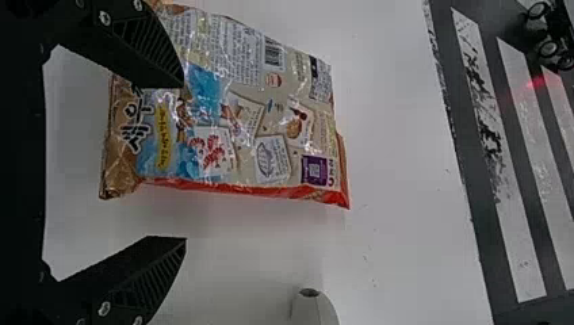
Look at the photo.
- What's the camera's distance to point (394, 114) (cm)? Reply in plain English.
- It's roughly 42.0 cm from the lens.
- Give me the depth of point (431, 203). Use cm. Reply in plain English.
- Estimated at 40.8 cm.
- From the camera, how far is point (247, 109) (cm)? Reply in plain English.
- Its depth is about 24.5 cm.
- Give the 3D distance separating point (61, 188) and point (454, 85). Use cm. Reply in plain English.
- Roughly 240.4 cm.
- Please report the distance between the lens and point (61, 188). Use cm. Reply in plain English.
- About 20.3 cm.
